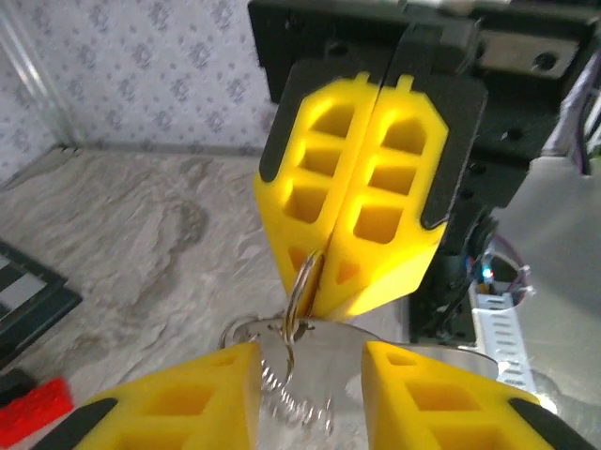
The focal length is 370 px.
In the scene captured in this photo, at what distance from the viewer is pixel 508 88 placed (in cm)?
11.7

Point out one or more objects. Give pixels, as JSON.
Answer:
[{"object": "keyring", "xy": [299, 286]}]

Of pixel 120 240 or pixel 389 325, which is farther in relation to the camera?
pixel 120 240

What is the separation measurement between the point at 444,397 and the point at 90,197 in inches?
27.37

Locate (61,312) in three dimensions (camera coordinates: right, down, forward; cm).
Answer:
(-30.0, 10.7, 44.8)

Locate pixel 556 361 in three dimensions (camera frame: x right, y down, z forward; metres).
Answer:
(0.259, 0.140, 0.375)

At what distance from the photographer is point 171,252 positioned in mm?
523

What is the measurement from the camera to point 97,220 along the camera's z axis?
0.58 metres

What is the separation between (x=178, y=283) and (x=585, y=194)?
616 mm

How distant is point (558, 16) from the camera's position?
0.10 meters

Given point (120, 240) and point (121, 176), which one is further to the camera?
point (121, 176)

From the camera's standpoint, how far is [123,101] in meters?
0.75

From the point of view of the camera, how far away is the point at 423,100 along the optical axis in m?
0.09

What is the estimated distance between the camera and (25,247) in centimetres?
54.8

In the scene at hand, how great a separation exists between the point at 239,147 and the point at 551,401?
66.0 cm

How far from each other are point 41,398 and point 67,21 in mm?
640

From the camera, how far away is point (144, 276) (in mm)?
494
